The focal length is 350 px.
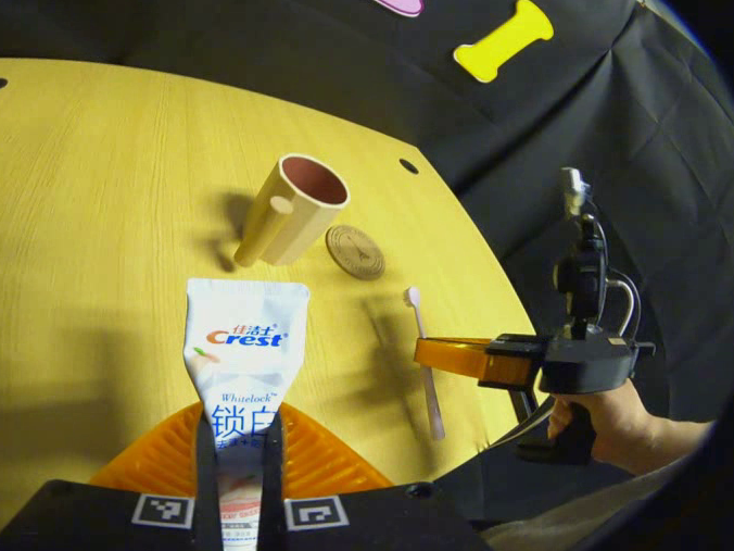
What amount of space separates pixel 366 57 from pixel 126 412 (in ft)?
2.334

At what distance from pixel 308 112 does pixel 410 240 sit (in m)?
0.367

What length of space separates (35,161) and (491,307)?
2.378ft

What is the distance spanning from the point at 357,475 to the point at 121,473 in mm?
69

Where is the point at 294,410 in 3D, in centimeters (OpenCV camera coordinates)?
(-2.5, 6.2, 12.9)

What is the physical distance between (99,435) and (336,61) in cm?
71.2

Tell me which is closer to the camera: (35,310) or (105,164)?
(35,310)

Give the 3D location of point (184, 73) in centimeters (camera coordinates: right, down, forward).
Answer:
(-29.1, -41.4, 45.6)

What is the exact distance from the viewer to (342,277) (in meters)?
0.412

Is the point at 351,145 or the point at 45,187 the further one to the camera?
the point at 351,145

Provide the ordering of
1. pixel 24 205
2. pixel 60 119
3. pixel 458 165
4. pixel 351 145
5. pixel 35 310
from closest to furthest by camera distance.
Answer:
pixel 35 310 < pixel 24 205 < pixel 60 119 < pixel 351 145 < pixel 458 165

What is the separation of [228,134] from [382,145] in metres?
0.402

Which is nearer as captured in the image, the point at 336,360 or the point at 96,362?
the point at 96,362

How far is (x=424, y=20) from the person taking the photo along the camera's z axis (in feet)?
1.598

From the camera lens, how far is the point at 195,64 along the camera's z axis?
44.8 cm

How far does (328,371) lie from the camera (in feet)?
1.069

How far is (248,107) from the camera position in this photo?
518 millimetres

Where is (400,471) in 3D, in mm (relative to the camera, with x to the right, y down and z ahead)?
(55, 227, 313)

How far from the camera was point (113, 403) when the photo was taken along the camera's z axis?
18.3 cm

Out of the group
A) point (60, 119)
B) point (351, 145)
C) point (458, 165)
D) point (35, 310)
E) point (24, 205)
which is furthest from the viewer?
point (458, 165)

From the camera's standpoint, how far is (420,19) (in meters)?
0.483

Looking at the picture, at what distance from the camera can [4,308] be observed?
15.2 cm

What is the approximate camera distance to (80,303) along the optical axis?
0.201m
